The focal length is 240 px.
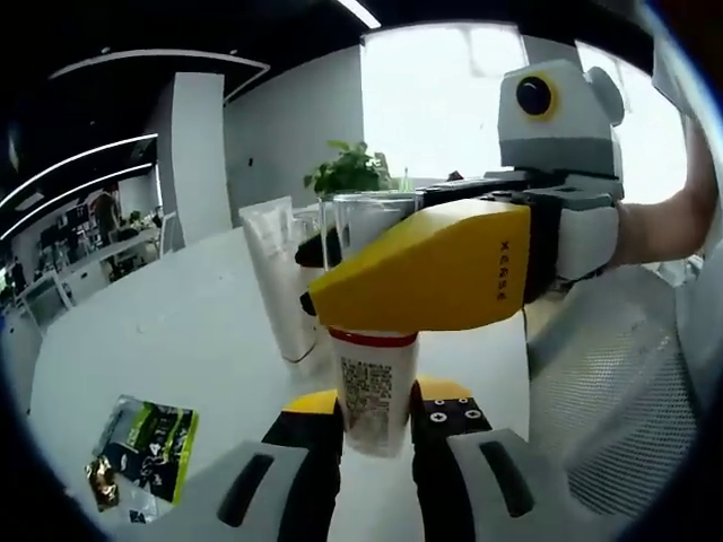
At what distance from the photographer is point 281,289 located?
0.196 m

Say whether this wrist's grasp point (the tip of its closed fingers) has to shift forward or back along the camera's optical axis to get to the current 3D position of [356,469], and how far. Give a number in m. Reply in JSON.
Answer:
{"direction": "forward", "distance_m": 0.020}

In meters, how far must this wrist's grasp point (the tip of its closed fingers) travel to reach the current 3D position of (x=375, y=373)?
0.053

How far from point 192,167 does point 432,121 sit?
258.9cm

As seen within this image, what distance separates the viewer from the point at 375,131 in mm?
2187

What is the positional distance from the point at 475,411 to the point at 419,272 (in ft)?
0.217

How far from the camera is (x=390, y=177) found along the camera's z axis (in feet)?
3.188

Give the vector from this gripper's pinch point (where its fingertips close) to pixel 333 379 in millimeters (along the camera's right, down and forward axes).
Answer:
(-34, 69, 117)

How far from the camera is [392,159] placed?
224.7cm

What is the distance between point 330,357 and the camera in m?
0.274

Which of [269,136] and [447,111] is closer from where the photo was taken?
[447,111]

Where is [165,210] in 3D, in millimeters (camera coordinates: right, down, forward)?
(-2409, -720, 2033)

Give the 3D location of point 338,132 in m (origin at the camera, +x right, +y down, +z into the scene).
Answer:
(-0.320, -1.528, 2.324)

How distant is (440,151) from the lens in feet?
6.713

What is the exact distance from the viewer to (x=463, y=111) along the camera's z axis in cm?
178.4

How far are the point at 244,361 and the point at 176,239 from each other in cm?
278.5

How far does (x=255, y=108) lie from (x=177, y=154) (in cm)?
140.8

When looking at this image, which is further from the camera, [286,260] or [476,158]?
[476,158]

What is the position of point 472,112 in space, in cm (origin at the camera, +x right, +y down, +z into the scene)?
(100.6, -151.2, 175.4)

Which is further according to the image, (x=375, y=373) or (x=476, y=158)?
(x=476, y=158)

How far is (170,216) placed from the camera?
4.156 feet

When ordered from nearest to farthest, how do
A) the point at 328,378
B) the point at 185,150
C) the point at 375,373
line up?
1. the point at 375,373
2. the point at 328,378
3. the point at 185,150

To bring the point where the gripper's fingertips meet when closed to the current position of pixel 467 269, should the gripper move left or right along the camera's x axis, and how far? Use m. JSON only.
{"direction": "right", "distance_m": 0.021}

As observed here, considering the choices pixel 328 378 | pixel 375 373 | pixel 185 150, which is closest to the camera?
pixel 375 373

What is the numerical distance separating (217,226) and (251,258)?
287.9cm

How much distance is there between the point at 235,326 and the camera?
33.0 cm

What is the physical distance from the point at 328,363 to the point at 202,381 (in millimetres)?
165
